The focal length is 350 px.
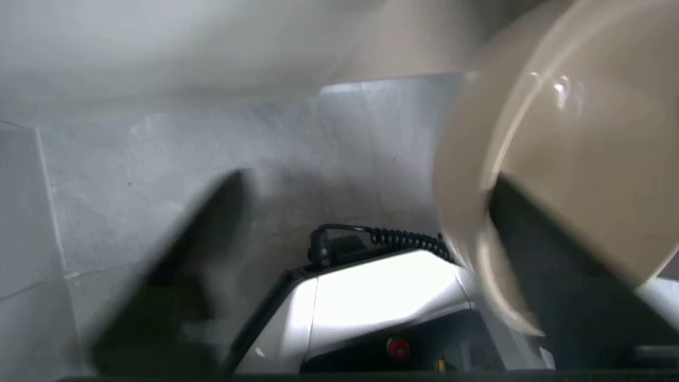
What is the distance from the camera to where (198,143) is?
61.0 centimetres

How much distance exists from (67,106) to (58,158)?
0.200 meters

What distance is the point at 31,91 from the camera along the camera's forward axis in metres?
0.346

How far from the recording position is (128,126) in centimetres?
57.8

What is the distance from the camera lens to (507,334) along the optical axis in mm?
506

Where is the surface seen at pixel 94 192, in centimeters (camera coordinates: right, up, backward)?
(-39.9, 0.6, -56.7)

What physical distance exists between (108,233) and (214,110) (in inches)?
10.71

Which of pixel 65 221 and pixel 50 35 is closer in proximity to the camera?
pixel 50 35

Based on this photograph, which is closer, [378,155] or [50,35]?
[50,35]

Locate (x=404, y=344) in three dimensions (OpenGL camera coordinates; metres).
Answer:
(0.089, -0.196, -0.457)

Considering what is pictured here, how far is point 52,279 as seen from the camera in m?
0.522

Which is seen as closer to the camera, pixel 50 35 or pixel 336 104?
pixel 50 35

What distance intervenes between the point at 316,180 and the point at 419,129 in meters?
0.247

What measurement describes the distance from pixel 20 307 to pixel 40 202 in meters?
0.163

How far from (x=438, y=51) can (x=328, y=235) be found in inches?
14.63

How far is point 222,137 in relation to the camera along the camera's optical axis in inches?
24.42

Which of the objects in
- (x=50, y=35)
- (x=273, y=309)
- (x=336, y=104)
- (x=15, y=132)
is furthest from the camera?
(x=336, y=104)

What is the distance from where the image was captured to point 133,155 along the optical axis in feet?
1.907

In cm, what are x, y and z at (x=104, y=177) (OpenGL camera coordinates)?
(-38.5, 3.0, -57.0)

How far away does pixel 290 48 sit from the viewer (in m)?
0.376

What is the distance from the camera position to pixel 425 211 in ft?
2.426

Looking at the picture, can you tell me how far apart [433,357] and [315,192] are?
13.71 inches

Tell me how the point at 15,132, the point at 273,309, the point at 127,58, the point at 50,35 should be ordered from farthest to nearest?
the point at 15,132 > the point at 273,309 > the point at 127,58 > the point at 50,35
